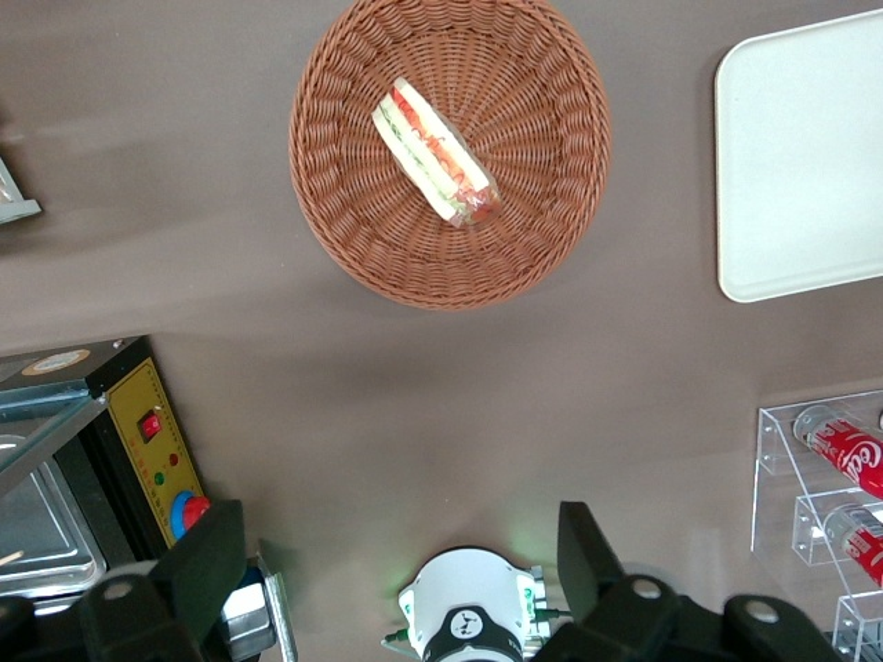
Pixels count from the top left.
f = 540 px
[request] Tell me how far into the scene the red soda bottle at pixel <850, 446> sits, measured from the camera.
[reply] 0.581 metres
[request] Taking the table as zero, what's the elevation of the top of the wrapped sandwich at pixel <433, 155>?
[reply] 0.130 metres
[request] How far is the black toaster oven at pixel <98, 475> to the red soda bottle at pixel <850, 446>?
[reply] 0.779 metres
